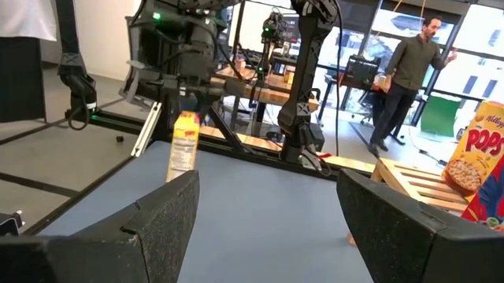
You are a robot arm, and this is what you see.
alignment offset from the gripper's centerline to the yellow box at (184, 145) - left 12.7 centimetres / down 11.2 centimetres
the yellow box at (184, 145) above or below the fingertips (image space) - above
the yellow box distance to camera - 44.4 centimetres
